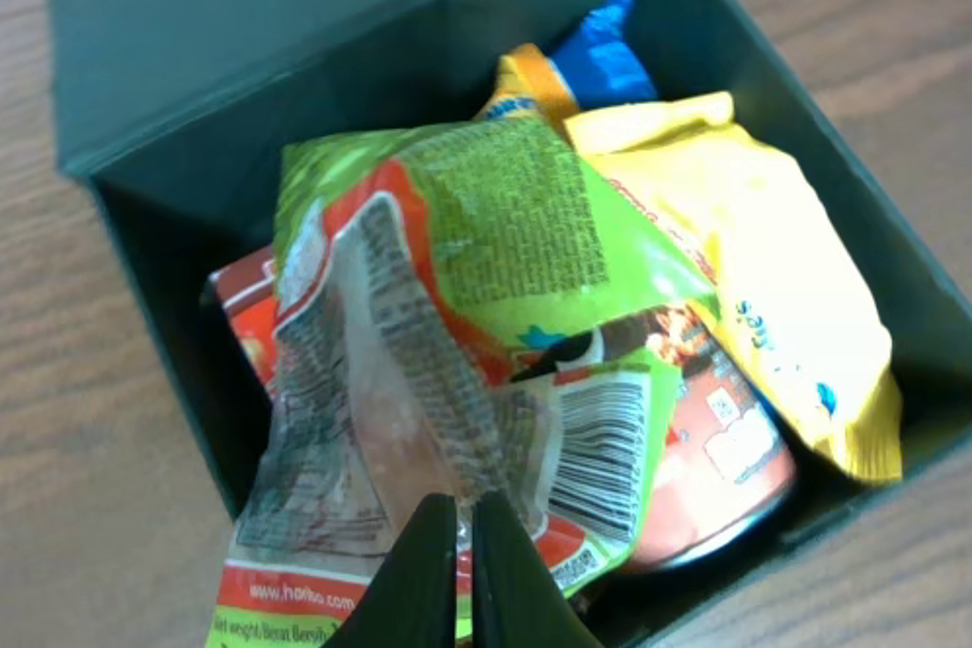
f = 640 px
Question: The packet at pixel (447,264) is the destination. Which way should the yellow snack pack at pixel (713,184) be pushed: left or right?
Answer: left

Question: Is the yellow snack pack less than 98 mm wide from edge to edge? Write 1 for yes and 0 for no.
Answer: 1

